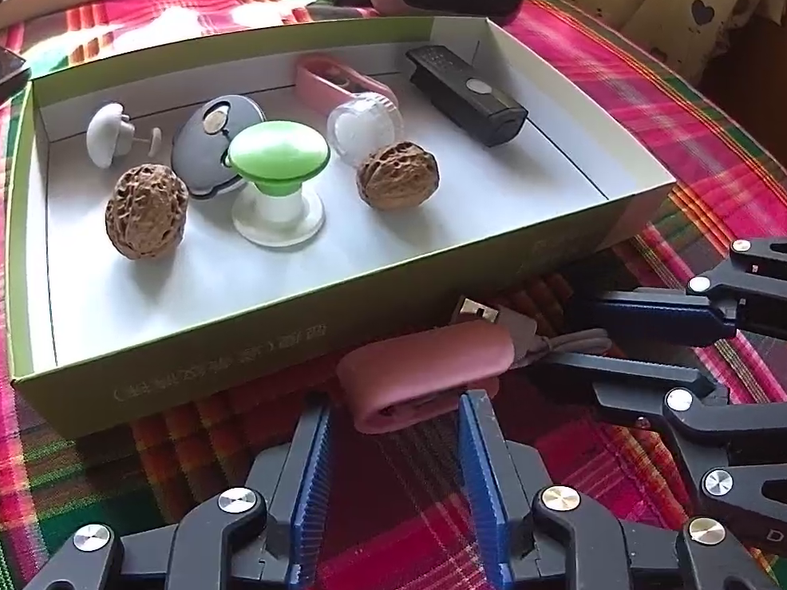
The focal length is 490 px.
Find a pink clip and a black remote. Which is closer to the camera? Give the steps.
Pink clip: pixel (397, 384), depth: about 12.3 cm
Black remote: pixel (468, 99), depth: about 21.2 cm
Compare the depths: 12.3 < 21.2
Closer to the camera: pink clip
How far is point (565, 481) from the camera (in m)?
0.134
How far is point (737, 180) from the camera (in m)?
0.282
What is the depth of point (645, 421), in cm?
12.0
